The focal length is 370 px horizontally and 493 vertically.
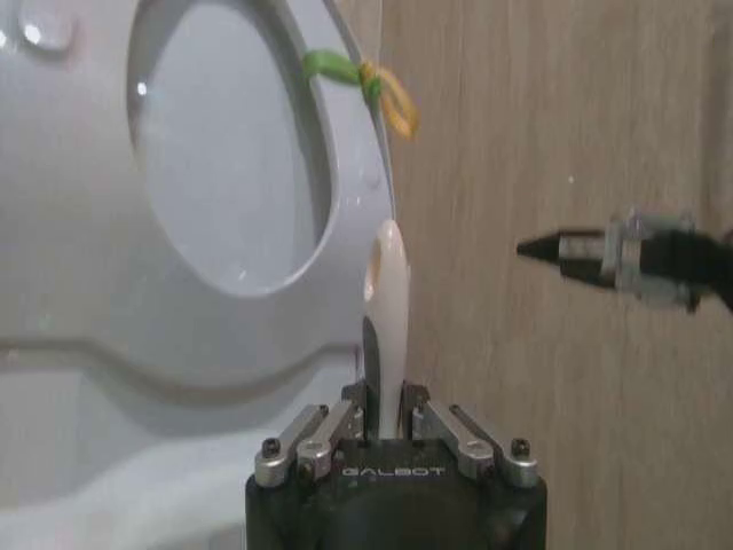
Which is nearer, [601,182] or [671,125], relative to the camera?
[671,125]

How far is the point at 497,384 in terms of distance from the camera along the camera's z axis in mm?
679

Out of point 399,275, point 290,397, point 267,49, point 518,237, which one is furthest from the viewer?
point 518,237

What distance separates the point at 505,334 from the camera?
67.5 centimetres

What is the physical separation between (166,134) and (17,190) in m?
0.144

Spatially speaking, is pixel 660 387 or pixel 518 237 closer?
pixel 660 387

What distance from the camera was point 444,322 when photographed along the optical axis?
768 millimetres

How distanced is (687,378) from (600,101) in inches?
13.82

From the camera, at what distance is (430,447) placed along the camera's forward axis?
0.425 ft

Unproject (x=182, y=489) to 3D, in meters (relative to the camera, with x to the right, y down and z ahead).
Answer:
(-0.165, 0.138, 0.321)

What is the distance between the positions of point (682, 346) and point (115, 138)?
2.283 ft

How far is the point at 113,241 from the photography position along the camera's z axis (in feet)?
0.908

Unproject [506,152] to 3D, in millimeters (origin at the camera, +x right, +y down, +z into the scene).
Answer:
(268, -187, 739)

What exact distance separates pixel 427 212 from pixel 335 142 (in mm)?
428

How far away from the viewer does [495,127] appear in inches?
30.11

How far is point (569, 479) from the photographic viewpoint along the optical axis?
618 millimetres

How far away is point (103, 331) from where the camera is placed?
28.2cm

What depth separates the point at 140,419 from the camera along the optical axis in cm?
31.9

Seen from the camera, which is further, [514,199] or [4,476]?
[514,199]

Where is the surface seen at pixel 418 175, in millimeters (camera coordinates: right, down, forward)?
(107, -177, 855)

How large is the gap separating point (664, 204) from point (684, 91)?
0.125 m

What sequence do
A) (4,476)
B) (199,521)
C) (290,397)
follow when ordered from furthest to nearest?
(290,397)
(199,521)
(4,476)

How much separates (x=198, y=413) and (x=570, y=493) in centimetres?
58.7
